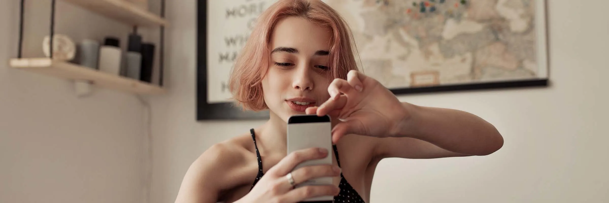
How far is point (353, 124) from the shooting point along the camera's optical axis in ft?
2.16

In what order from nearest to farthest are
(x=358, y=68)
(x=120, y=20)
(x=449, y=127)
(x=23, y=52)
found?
(x=449, y=127) → (x=358, y=68) → (x=23, y=52) → (x=120, y=20)

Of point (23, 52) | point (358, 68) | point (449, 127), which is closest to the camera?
point (449, 127)

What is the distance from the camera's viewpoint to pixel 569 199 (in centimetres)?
137

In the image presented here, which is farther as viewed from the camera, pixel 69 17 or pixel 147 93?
pixel 147 93

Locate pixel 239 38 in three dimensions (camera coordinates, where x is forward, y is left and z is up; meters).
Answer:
(1.80, 0.25, 0.24)

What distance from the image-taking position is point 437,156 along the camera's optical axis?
0.96 m

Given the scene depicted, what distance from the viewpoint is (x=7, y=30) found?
1.30 m

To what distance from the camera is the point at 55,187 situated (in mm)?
1454

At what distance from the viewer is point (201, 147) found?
1822 mm

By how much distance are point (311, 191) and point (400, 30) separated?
3.45 feet

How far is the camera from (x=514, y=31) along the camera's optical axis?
1.44 m

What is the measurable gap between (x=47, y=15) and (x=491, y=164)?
1.43 meters

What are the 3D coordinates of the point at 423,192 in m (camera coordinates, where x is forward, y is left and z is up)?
(1.52, -0.38, -0.29)

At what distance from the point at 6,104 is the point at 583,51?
64.3 inches

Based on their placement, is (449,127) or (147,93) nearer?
(449,127)

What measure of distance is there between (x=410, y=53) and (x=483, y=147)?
0.75 m

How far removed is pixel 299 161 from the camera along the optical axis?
633 millimetres

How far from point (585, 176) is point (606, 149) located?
0.32 ft

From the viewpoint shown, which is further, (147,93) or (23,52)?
(147,93)

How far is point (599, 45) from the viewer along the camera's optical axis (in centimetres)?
136

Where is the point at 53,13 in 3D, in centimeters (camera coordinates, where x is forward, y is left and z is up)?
(136, 72, 25)

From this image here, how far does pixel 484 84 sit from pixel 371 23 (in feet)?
1.37
